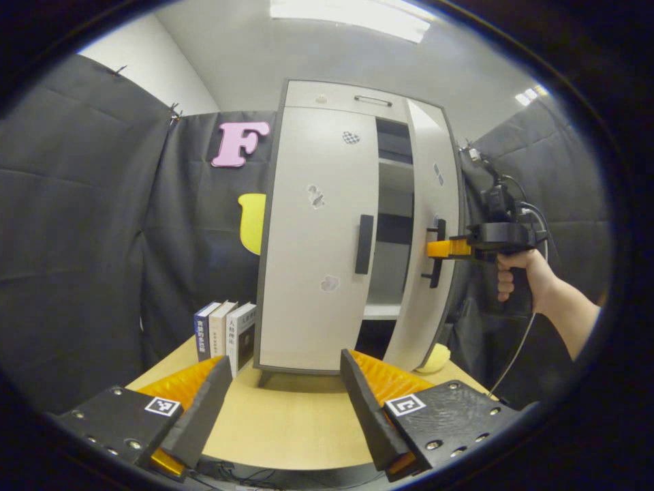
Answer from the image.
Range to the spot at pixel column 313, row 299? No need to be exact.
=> 0.53 meters.
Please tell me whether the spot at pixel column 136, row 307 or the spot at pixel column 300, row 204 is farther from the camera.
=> The spot at pixel column 136, row 307.
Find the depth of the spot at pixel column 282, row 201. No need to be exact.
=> 0.51 meters.
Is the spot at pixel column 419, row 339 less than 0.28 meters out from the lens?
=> No.
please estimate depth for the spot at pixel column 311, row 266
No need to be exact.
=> 0.53 meters.
